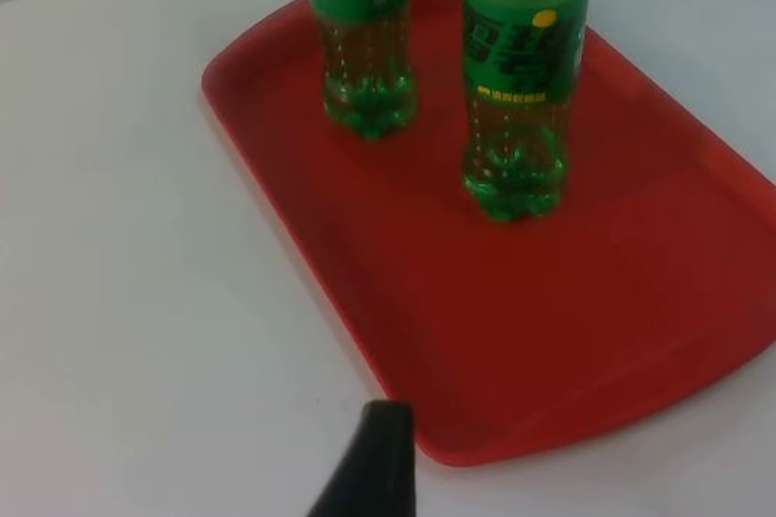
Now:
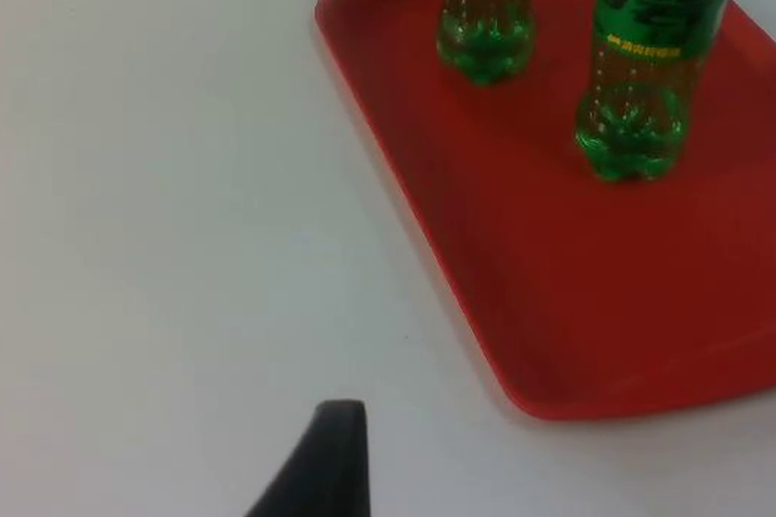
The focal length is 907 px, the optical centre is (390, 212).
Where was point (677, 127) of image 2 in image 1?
[559, 163]
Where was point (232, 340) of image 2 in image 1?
[141, 427]
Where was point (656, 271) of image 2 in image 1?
[553, 305]
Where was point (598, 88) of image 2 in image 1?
[478, 135]
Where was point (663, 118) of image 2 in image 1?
[545, 156]
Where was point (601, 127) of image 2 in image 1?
[486, 171]
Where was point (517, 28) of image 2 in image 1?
[399, 83]
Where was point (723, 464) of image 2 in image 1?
[632, 488]
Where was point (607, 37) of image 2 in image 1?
[477, 88]
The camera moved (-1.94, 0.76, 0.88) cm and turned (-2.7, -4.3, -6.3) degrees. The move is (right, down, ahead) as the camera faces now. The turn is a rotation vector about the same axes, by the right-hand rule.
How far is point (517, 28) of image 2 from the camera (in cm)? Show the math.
In image 1: (399, 83)
Lens distortion: small
Corrected for the turn = (399, 83) rotated by (2.7, 4.3, 6.3) degrees = (484, 44)
Parallax in x = 484 - 517 = -33 px
Pixels from centre = 484 - 390 = 94 px
Depth = (focal length * move right - pixels from centre * move ahead) / parallax = (907 * (-1.94) - 94 * 0.88) / (-33) = (-1759.58 - 82.72) / (-33) = -1842.3 / (-33) = 55.8 cm
